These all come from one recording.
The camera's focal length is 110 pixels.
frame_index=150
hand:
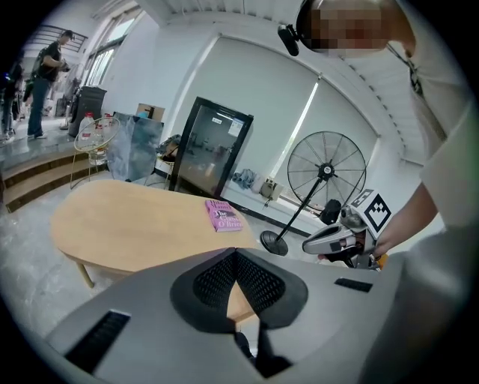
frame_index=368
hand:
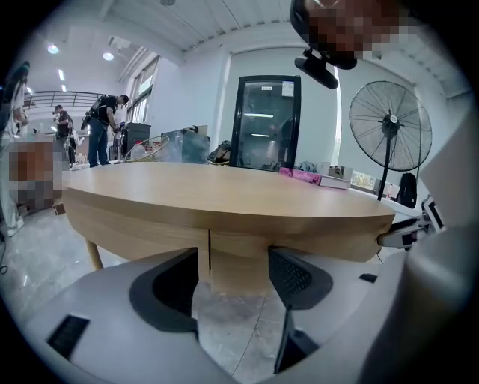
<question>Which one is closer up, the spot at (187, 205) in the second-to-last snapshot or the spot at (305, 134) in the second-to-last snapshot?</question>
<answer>The spot at (187, 205) in the second-to-last snapshot.</answer>
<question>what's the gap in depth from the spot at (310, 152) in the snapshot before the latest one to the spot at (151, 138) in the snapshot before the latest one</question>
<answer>0.26 m.</answer>
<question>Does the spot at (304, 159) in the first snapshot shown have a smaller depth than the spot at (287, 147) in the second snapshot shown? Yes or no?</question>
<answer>No.</answer>
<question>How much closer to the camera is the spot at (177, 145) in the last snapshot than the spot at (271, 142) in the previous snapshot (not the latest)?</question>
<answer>0.32 m.</answer>
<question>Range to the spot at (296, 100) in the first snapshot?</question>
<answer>1.27 m.</answer>
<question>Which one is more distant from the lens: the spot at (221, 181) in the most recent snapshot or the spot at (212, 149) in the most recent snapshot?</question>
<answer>The spot at (212, 149) in the most recent snapshot.</answer>
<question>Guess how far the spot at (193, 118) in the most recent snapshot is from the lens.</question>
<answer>1.69 m.</answer>
